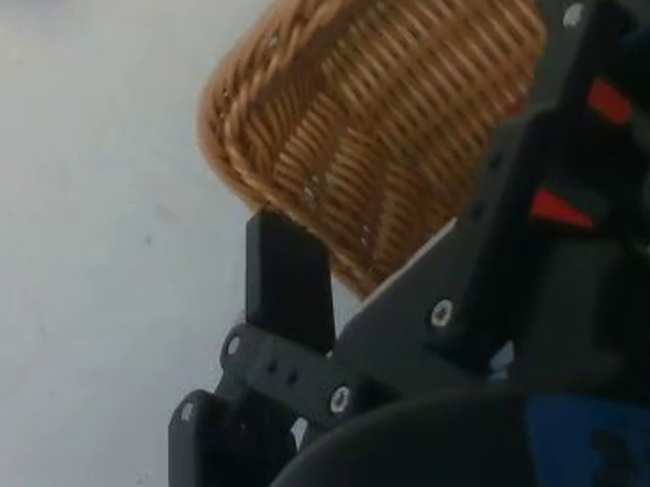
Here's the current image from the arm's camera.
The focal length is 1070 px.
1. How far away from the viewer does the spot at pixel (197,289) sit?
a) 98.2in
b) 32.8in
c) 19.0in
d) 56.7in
c) 19.0in
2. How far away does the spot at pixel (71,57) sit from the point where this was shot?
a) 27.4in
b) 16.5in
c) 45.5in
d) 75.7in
b) 16.5in
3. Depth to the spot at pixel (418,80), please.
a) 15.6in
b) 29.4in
a) 15.6in
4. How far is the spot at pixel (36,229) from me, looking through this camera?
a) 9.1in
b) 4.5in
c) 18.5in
c) 18.5in
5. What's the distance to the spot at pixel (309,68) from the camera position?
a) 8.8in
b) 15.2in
b) 15.2in
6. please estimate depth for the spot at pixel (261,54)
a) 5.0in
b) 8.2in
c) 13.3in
c) 13.3in
